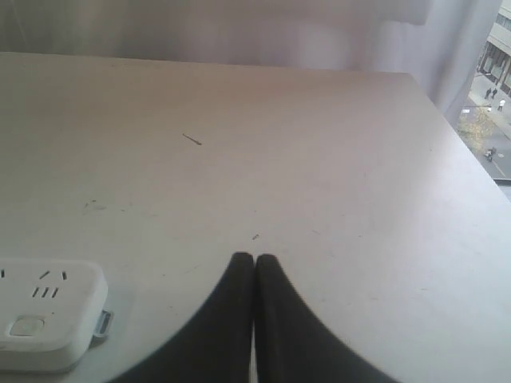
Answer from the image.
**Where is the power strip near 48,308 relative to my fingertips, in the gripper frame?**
Left by 122 mm; down by 86 mm; forward by 94 mm.

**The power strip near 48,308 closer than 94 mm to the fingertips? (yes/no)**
No.

